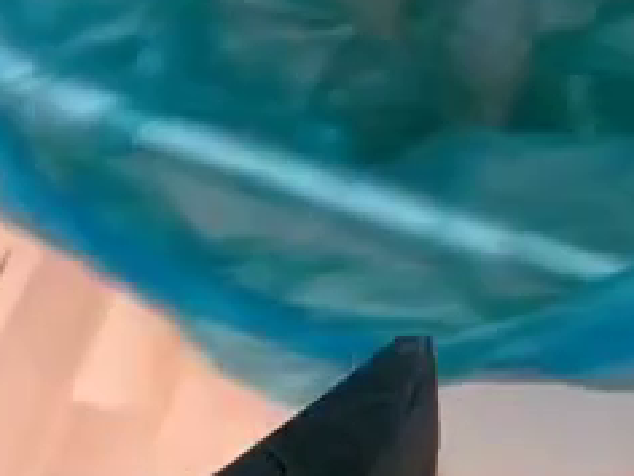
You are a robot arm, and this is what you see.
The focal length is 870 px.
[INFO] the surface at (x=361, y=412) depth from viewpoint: 8.2 cm.
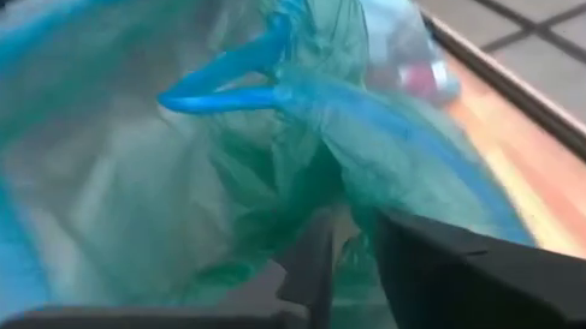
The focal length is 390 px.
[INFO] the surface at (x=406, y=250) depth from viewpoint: 8.3 cm.
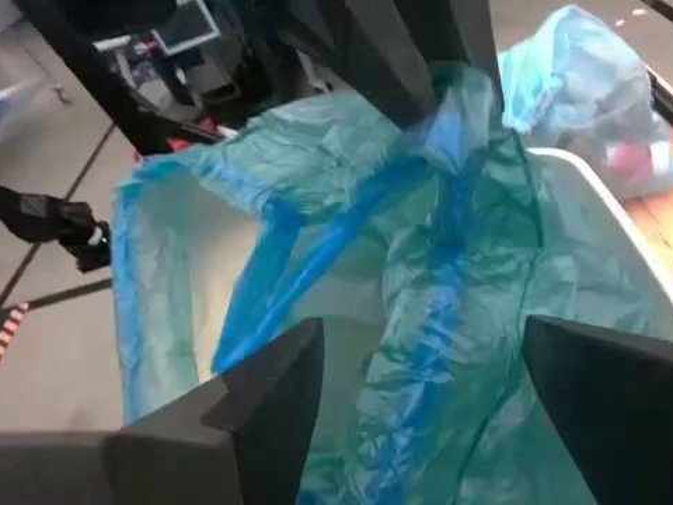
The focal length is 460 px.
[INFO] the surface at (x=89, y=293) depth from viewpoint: 221.8 cm.
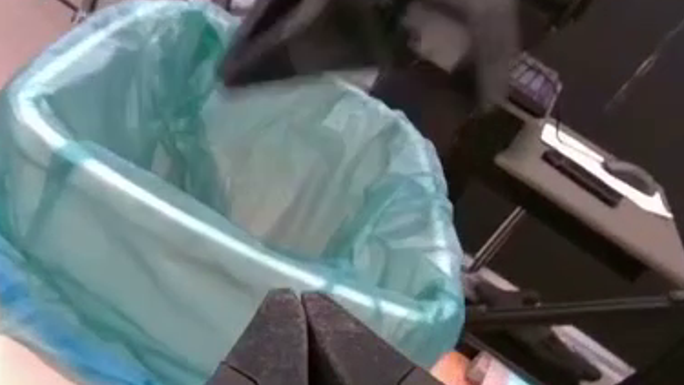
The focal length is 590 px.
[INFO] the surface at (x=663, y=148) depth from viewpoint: 239.2 cm.
